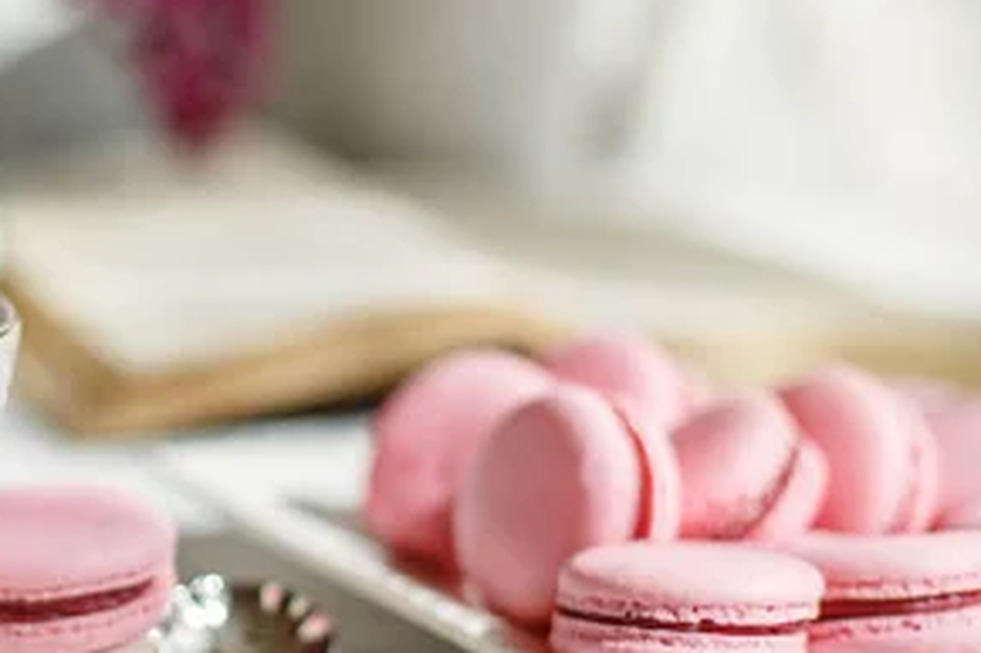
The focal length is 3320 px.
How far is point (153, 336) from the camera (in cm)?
82.3
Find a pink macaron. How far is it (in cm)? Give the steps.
Pixel: (685, 614)
Opposite edges: (553, 617), (813, 614)
Span in pixels = √((813 − 553)² + (617 − 614)²) = 260 px
Real span ≈ 4.5 cm
Depth = focal length × real span / span in pixels = 3320 × 4.5 / 260 = 57.5 cm
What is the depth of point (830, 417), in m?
0.636
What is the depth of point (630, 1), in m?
1.186
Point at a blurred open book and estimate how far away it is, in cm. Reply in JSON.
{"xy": [383, 289], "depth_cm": 83.5}
